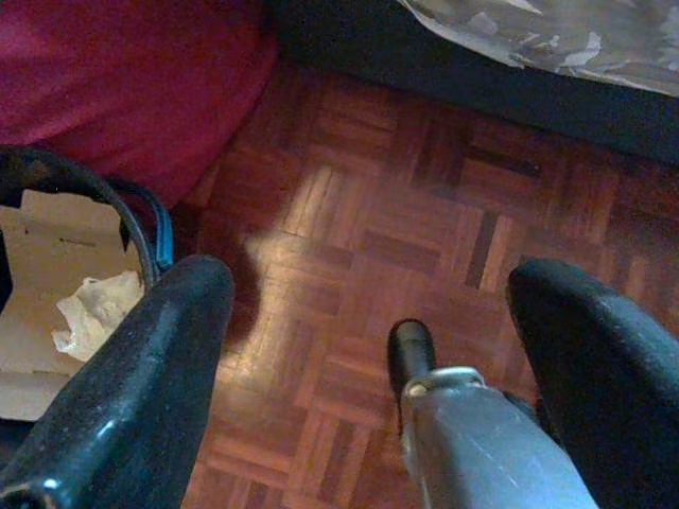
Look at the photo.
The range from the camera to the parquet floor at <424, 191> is 26 inches.
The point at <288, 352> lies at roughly 25 inches from the camera.
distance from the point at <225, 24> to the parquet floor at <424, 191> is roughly 14 inches
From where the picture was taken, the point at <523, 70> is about 18 inches away.
